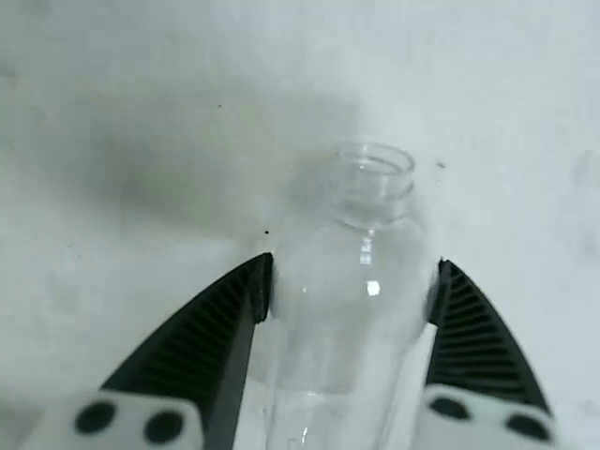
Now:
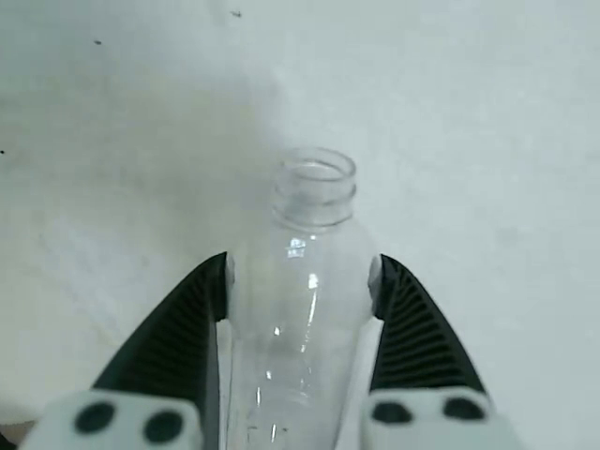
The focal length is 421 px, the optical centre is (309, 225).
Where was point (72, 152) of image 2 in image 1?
[352, 247]
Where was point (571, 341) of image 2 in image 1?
out of view
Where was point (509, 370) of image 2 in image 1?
out of view
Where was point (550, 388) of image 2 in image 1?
out of view
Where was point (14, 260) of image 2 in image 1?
hidden
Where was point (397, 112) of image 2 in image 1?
out of view
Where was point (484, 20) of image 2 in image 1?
out of view
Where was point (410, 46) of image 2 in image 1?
out of view
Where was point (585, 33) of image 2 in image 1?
out of view
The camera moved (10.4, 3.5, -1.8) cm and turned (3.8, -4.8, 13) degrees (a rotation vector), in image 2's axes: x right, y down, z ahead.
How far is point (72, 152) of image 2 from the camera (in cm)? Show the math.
Match in image 1: (352, 247)
Lens distortion: small
With the camera's turn undone = (352, 247) rotated by (-3.8, 4.8, -13) degrees = (395, 261)
Parallax in x = 395 − 72 = 323 px
Pixels from centre = 395 − 309 = 86 px
Depth = (focal length × move right − pixels from centre × move ahead) / parallax = (421 × 10.4 − 86 × (-1.8)) / 323 = (4378.4 − (-154.8)) / 323 = 4533.2 / 323 = 14.0 cm
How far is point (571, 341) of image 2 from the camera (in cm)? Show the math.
Match in image 1: out of view, so can't triangulate
Depth ≈ 16.8 cm
